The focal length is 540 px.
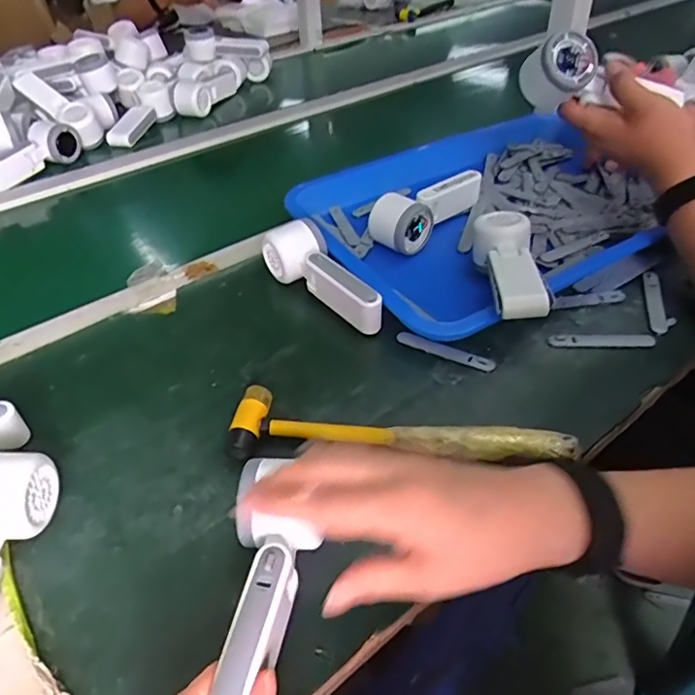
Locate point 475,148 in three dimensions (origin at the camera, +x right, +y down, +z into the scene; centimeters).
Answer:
(20.3, -31.7, 86.5)

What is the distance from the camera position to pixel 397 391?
48.6 centimetres

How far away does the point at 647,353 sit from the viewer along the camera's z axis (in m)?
0.506

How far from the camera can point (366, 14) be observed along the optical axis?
5.333 feet

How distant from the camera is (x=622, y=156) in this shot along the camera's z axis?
0.602 meters

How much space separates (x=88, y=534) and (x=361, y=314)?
0.963 feet

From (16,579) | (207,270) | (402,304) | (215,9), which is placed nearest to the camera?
(16,579)

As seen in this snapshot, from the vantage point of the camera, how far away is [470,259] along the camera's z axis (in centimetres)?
60.8

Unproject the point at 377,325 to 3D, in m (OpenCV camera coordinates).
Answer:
(0.029, -0.021, 0.534)

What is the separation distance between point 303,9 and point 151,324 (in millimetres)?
1069

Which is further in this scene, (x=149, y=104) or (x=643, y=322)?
(x=149, y=104)

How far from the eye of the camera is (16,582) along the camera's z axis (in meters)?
0.370

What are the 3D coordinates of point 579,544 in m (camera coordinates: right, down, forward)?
(0.113, 0.096, 0.265)

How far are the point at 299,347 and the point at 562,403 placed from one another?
24.5 cm

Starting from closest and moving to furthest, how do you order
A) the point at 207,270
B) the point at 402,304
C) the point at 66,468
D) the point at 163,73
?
the point at 66,468 → the point at 402,304 → the point at 207,270 → the point at 163,73

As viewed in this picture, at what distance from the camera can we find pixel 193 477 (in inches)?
16.83

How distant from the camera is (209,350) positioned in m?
0.531

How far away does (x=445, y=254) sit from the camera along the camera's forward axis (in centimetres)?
62.9

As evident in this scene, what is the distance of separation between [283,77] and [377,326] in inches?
43.04

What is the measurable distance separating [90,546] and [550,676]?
0.870m

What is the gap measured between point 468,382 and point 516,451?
9.3 cm

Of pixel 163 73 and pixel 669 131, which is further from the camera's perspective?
pixel 163 73
